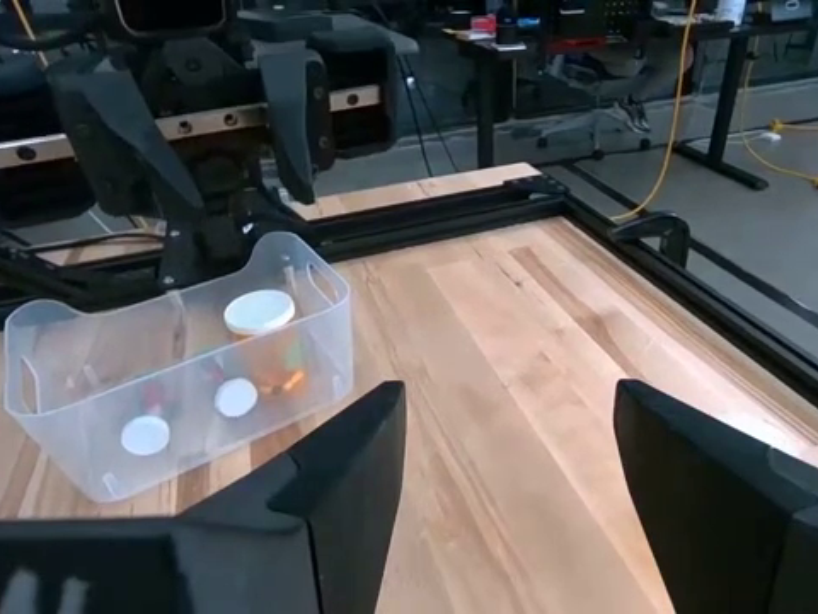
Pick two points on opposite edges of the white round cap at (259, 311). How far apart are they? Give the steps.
Actual span ≈ 4.4 cm
Edge pixels: (226, 320), (293, 303)
Span in the image = sqrt((293 - 226)^2 + (320 - 303)^2) = 69 px
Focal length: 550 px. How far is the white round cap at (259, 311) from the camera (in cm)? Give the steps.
Distance = focal length * actual span / span in the image = 550 * 4.4 / 69 = 35.1 cm
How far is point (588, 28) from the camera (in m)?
2.147
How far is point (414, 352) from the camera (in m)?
0.440
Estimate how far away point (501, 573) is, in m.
0.282
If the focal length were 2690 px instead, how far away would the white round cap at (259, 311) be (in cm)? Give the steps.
Distance = focal length * actual span / span in the image = 2690 * 4.4 / 69 = 171.5 cm
